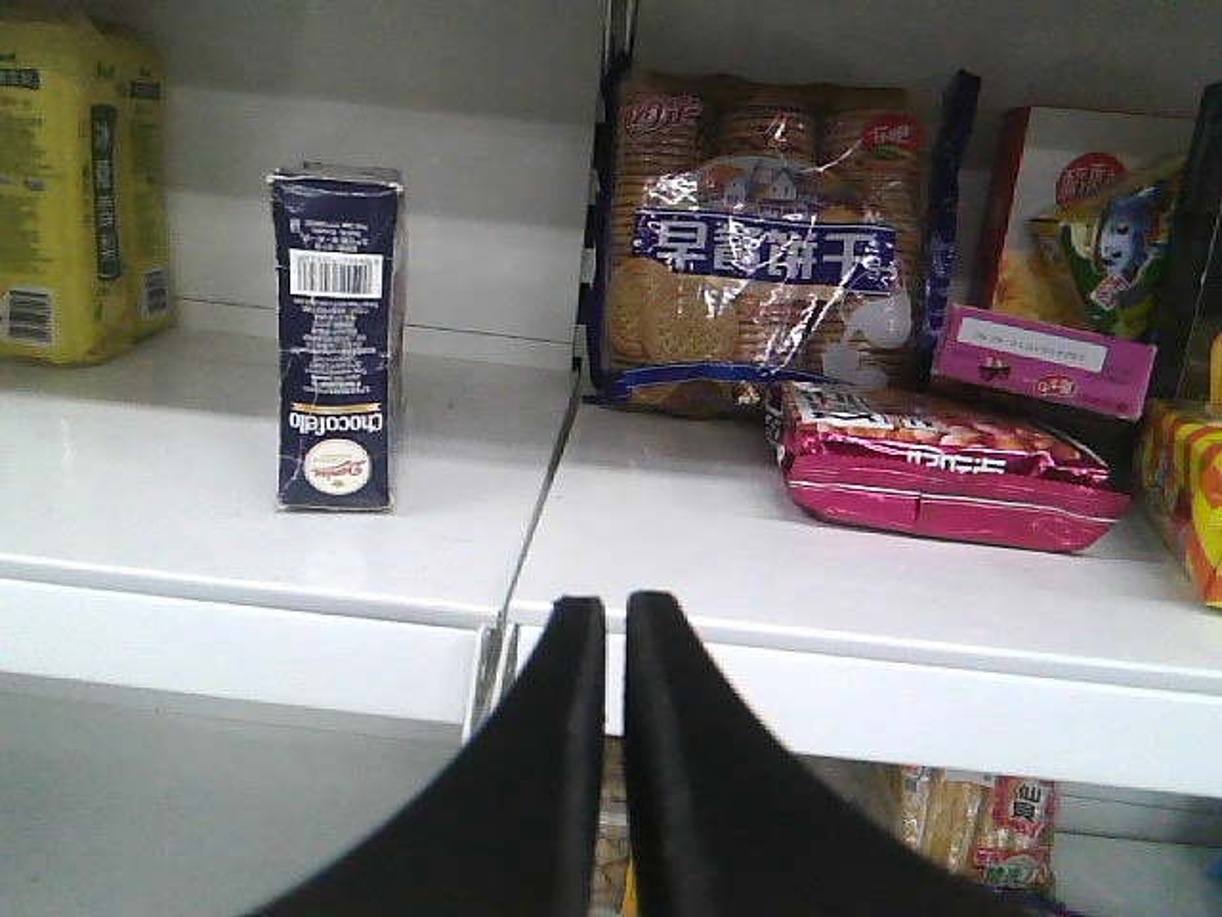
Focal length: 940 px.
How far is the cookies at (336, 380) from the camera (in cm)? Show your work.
Real size ≈ 12.5 cm
Edges: (336, 169), (336, 511)
Apparent size = 511 - 169 = 342 px
Distance = focal length × real size / apparent size = 940 × 12.5 / 342 = 34.4 cm
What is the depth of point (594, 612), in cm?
11.1
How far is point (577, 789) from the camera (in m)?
0.075
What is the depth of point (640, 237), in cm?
51.1
